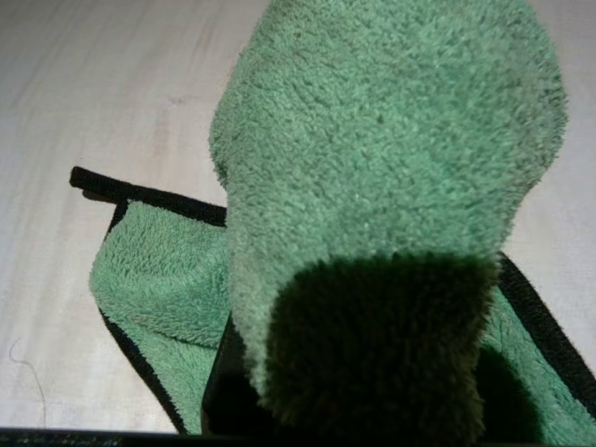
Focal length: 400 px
Find the distance between the point at (72, 409) and the camera. I need it in mm.
Answer:
122
quick check: the point at (148, 414) or the point at (589, 128) closer to cam?
Answer:
point at (148, 414)
The point at (148, 414) is how far from the point at (589, 128)? I need it in mm.
Answer:
178
